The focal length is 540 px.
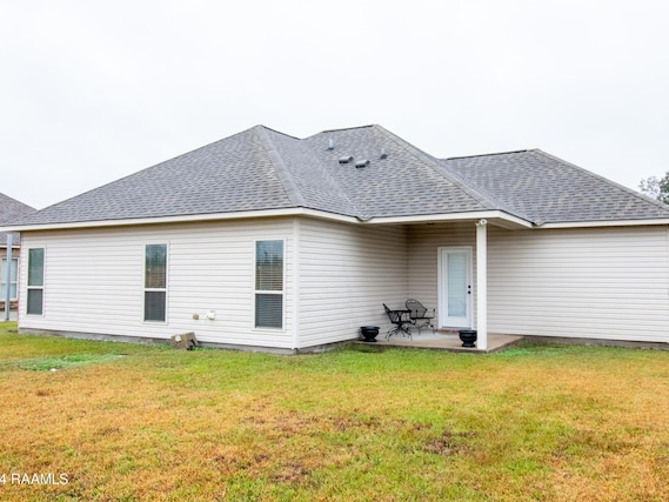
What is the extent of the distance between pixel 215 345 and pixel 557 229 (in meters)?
7.46

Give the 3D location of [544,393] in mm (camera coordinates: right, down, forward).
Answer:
(2498, 1688, 6441)

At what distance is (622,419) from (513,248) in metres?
7.08

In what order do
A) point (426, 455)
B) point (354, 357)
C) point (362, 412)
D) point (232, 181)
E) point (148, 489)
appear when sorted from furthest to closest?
point (232, 181)
point (354, 357)
point (362, 412)
point (426, 455)
point (148, 489)

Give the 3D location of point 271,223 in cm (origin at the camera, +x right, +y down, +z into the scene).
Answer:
(-113, -48, 971)

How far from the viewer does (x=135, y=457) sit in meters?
4.17

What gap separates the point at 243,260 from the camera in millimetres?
9938

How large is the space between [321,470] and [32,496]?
6.15 feet

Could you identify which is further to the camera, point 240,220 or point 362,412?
point 240,220

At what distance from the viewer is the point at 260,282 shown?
9.75m

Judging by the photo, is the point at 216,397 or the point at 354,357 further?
the point at 354,357

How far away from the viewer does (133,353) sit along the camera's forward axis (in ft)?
32.2

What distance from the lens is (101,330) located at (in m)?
11.7

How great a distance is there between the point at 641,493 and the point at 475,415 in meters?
1.95

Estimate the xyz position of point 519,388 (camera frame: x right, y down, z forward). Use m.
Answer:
(2.28, 1.70, 6.71)

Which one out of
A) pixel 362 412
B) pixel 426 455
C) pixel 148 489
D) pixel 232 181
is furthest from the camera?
pixel 232 181

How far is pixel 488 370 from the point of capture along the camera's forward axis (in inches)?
315

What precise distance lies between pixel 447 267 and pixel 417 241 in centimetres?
93

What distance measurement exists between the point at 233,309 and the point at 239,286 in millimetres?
469

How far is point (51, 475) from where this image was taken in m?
3.81

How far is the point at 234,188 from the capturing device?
10.7 metres

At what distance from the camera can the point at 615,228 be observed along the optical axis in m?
11.1

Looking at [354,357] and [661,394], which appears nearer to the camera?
[661,394]
